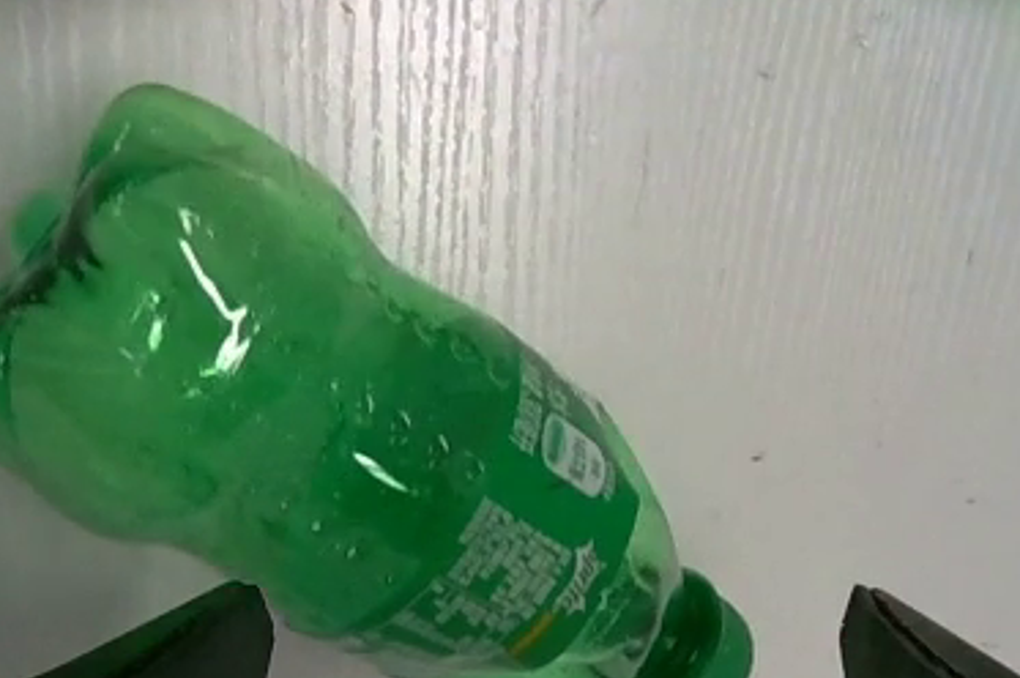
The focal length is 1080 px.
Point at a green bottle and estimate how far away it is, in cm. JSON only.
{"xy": [203, 367], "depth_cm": 14.3}
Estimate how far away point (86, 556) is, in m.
0.199
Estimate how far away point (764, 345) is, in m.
0.238
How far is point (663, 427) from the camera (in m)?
0.235
